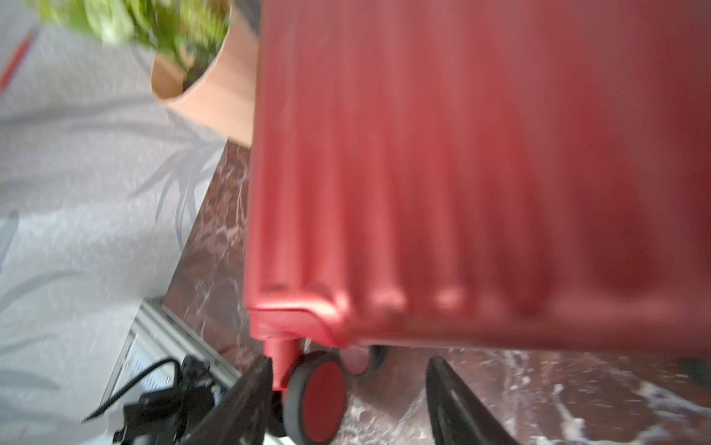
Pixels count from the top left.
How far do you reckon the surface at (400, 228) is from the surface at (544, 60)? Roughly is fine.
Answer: ~103 mm.
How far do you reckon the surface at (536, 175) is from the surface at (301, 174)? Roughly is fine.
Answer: ~129 mm.
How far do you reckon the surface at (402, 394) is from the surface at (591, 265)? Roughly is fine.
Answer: ~303 mm.
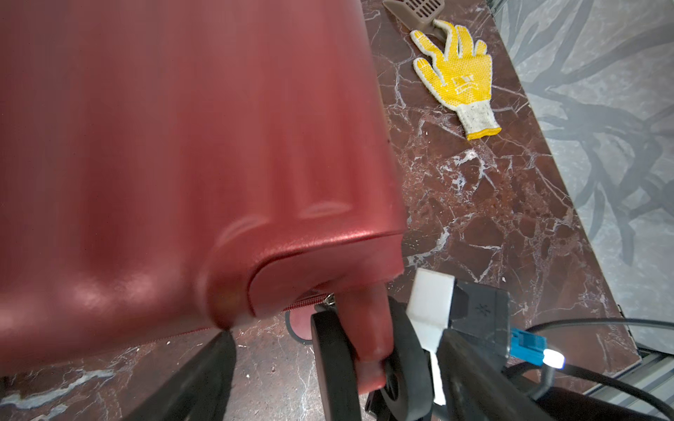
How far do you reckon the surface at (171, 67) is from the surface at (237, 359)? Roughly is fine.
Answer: ~293 mm.
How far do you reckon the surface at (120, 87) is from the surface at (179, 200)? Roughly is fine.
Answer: ~50 mm.
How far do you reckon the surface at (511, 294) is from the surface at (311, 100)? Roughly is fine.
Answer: ~425 mm.
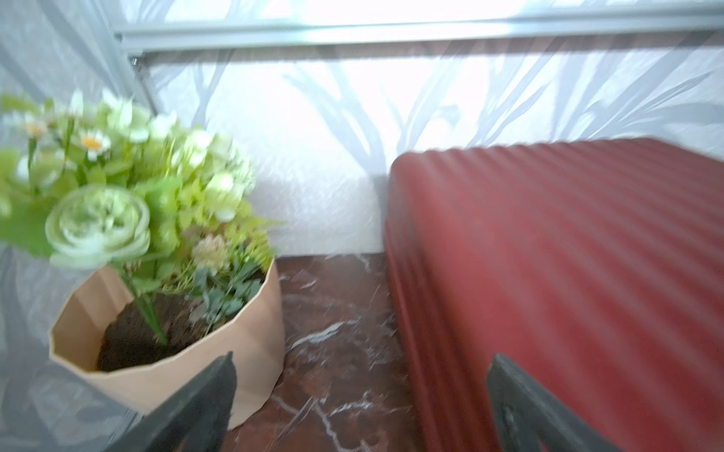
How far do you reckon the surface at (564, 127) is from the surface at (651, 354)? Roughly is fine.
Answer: ~450 mm.
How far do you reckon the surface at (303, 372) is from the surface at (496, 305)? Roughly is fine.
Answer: ~309 mm.
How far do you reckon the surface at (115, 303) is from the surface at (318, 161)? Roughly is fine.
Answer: ~342 mm.
